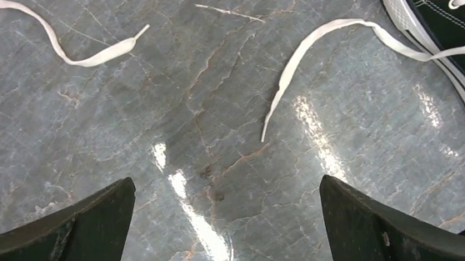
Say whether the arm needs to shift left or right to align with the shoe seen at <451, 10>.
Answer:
Right
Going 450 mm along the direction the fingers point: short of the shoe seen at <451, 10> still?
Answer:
No
